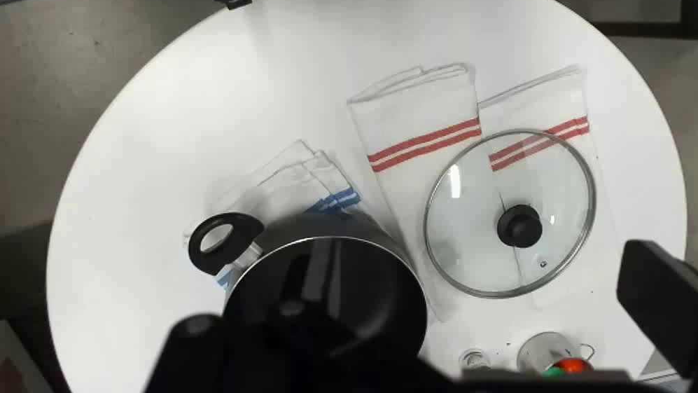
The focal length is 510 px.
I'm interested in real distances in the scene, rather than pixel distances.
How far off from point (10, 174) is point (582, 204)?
1.317 metres

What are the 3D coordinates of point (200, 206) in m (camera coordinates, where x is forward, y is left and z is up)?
(0.654, 0.184, -0.012)

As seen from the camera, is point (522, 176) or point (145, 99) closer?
point (145, 99)

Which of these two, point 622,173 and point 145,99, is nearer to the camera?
point 145,99

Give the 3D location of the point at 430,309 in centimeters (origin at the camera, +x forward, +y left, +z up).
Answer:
(74.0, -11.9, -16.5)

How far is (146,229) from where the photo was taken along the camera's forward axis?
65.6 cm

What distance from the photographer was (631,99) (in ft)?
2.175

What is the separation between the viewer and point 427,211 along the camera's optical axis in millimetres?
684

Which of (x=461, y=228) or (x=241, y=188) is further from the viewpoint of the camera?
(x=461, y=228)

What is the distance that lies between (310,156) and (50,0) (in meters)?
0.927

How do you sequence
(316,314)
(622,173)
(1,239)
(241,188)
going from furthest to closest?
(1,239)
(622,173)
(241,188)
(316,314)

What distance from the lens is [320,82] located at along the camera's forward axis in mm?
616

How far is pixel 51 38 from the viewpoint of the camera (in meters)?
1.233

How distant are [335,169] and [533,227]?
0.269 m

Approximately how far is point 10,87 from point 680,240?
1428mm

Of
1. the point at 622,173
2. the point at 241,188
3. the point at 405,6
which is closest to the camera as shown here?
the point at 405,6

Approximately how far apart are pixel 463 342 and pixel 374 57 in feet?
1.455

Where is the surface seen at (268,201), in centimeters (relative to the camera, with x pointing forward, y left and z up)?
(65.9, 10.1, -0.6)

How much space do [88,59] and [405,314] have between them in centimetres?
101.2

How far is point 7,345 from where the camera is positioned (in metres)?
1.271

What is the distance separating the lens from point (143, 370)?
72.6 cm

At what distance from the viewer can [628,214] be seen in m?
0.726

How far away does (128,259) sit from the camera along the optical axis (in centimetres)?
66.7
